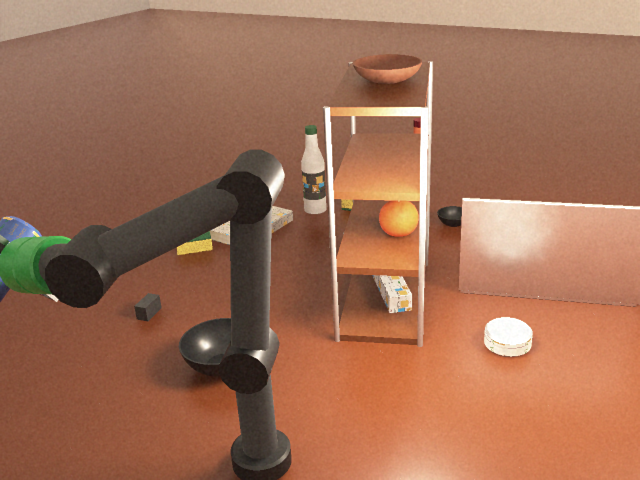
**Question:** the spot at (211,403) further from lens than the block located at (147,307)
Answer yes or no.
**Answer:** no

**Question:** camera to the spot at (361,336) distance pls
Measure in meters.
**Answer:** It's 1.32 m away.

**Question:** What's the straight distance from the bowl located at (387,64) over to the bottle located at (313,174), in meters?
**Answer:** I get 0.55 m.

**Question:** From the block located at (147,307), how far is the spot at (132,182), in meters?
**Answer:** Close to 0.80 m.

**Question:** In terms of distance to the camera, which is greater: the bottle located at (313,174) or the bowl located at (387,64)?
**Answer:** It would be the bottle.

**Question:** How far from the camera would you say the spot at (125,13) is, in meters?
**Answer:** About 5.20 m.

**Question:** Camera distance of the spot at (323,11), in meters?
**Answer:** It's about 4.59 m away.

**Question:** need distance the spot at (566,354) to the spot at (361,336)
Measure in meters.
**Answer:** Looks like 0.37 m.

